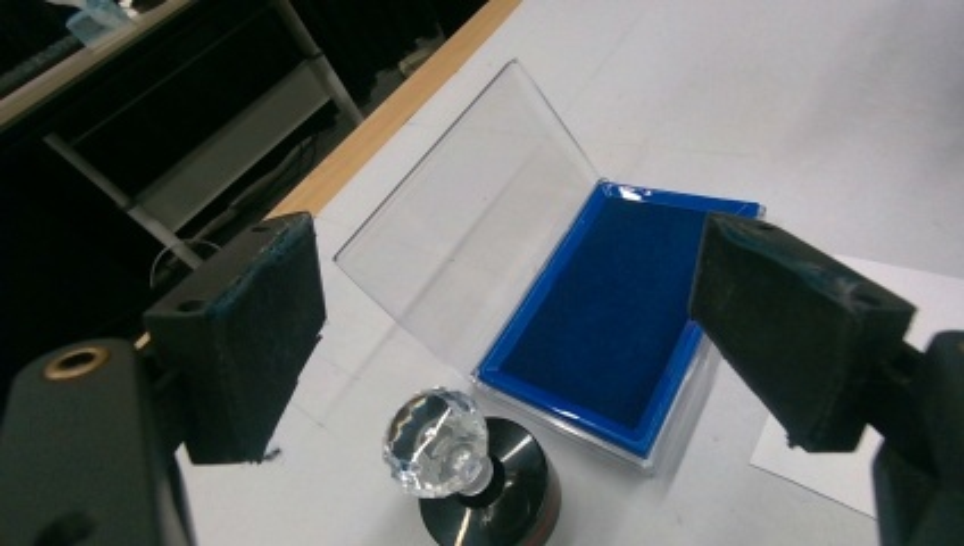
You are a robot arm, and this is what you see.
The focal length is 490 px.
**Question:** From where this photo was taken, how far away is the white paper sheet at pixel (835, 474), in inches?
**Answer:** 6.5 in

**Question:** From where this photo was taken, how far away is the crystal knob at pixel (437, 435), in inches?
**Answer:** 5.9 in

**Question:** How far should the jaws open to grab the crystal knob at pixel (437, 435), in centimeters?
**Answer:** 3.2 cm

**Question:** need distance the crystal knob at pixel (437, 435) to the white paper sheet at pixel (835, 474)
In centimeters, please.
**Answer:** 13.6 cm

